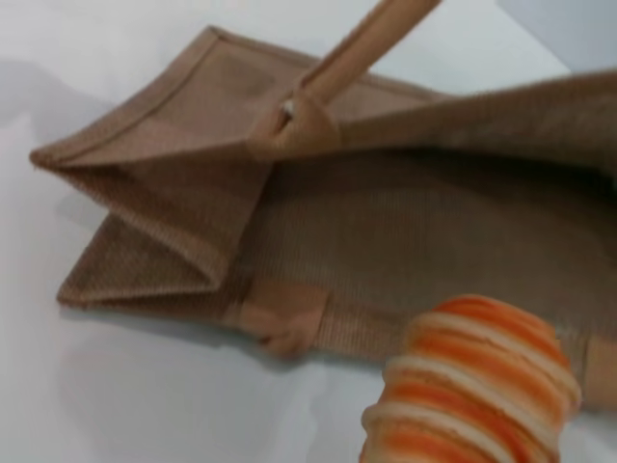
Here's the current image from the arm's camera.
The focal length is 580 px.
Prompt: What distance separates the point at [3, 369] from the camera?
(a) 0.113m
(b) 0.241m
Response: (b)

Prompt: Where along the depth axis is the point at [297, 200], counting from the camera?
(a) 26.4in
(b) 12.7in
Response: (b)

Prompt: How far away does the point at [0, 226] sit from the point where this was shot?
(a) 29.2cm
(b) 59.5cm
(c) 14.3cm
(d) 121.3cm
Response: (a)

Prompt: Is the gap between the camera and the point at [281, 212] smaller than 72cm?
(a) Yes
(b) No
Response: (a)

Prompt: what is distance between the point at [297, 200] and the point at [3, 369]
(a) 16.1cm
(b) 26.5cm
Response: (a)

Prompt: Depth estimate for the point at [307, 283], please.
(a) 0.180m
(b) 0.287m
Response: (b)

